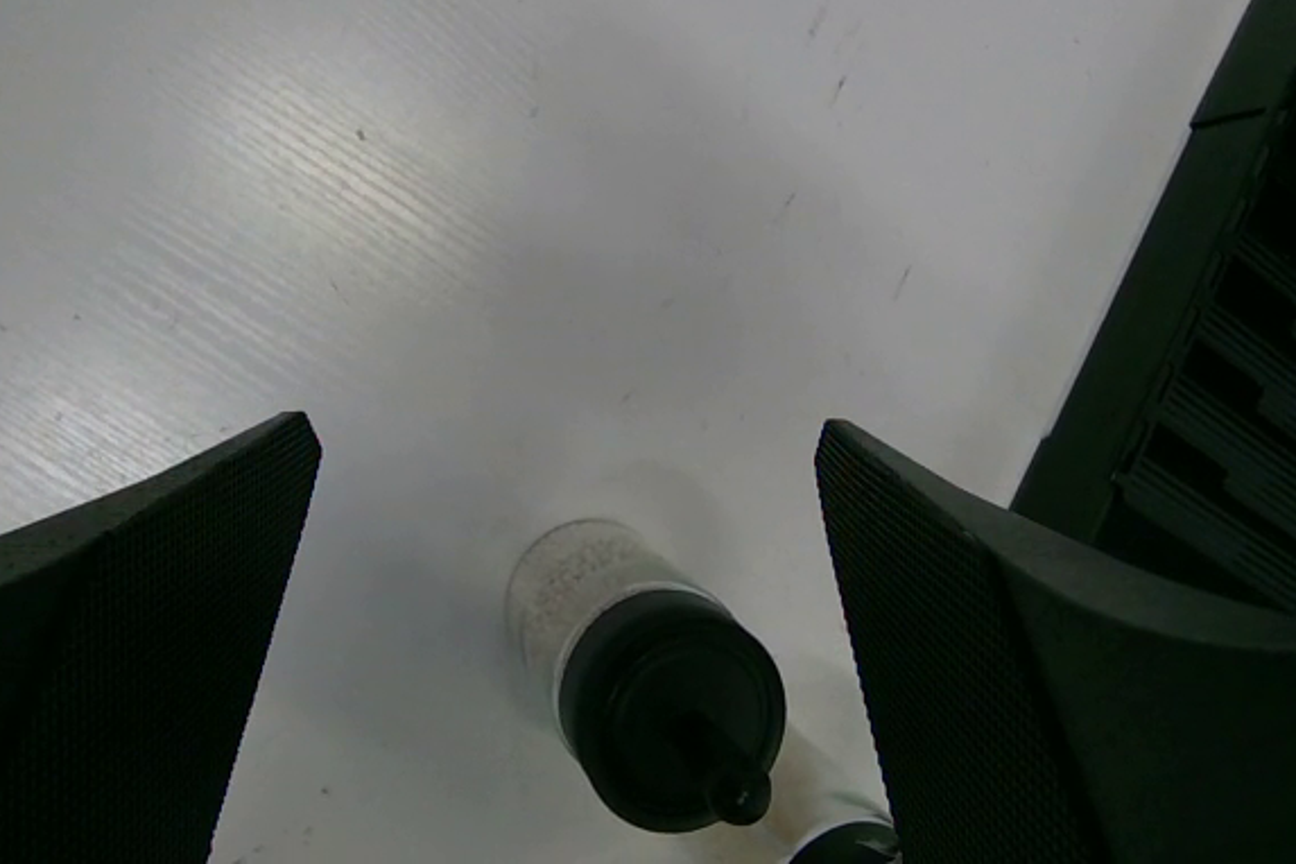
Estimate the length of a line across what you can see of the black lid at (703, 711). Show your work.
Real size ~ 6.3 cm
Edge pixels: (559, 711), (783, 711)
Size in pixels = 783 - 559 = 224 px
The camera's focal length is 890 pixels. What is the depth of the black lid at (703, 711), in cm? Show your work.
Distance from the camera = focal length * real size / size in pixels = 890 * 6.3 / 224 = 25.0 cm
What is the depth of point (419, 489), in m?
0.33
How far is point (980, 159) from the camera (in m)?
0.39
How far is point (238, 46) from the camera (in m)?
0.31
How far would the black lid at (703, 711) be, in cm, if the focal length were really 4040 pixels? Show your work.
Distance from the camera = focal length * real size / size in pixels = 4040 * 6.3 / 224 = 113.6 cm
